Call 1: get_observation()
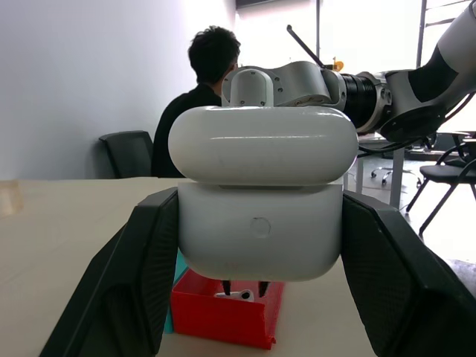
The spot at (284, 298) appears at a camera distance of 25.8cm.
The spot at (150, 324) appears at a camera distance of 6.7cm.
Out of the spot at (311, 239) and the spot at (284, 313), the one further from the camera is the spot at (284, 313).
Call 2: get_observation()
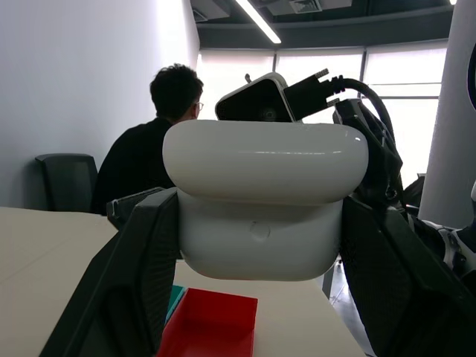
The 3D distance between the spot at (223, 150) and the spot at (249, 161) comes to 0.7cm.
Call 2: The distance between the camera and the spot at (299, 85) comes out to 18.6cm.
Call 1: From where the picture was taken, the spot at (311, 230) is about 8.4cm away.
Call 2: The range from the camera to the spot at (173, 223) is 8.4cm.
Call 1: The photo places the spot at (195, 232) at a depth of 8.9cm.
